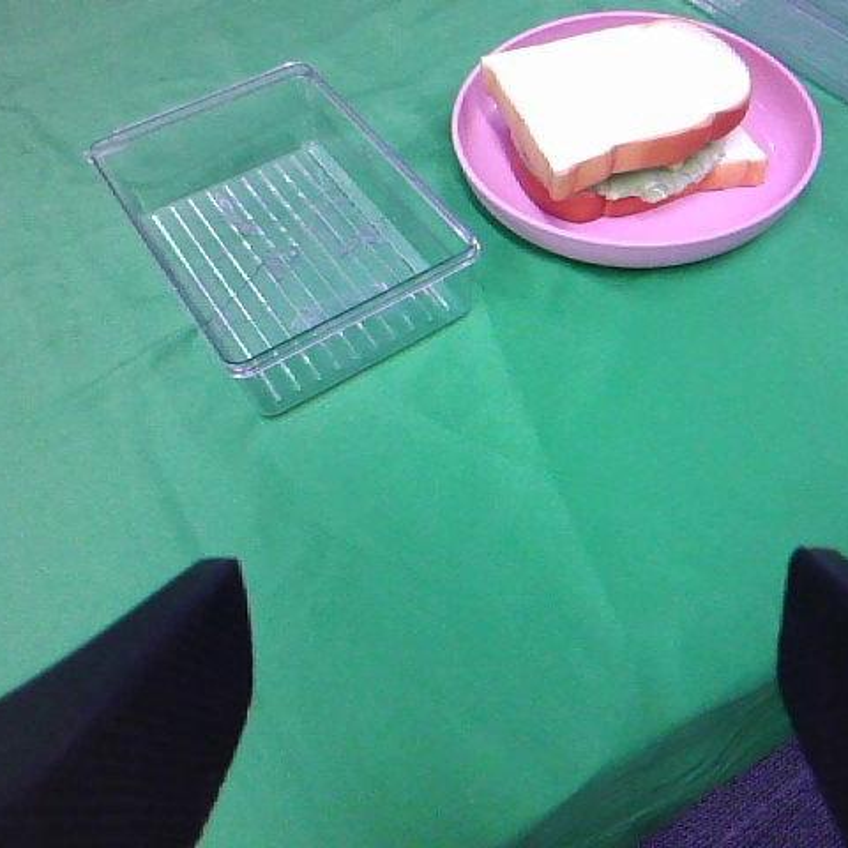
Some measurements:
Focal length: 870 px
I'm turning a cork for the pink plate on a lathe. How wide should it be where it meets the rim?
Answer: 200 mm
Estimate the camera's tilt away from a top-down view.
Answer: 34°
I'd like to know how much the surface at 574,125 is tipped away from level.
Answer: 2°
